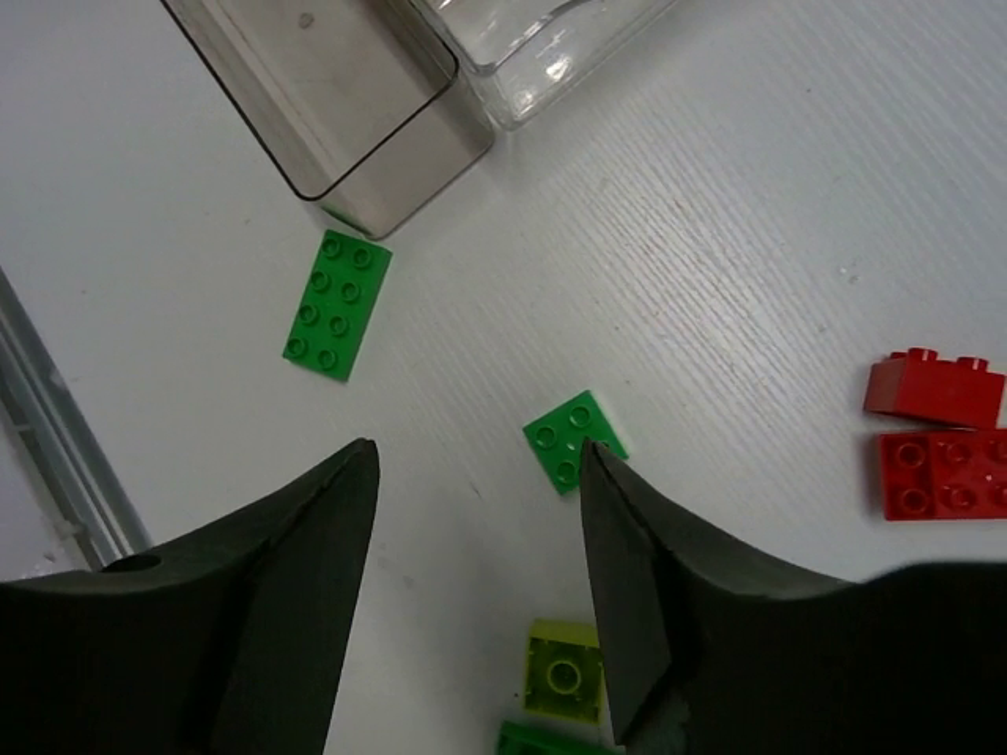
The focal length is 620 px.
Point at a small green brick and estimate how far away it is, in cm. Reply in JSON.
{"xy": [351, 266], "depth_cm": 27.9}
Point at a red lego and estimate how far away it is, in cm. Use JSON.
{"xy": [921, 386], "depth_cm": 20.8}
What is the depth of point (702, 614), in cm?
6.2
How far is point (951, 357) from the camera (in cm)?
23.4
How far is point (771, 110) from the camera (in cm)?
25.1
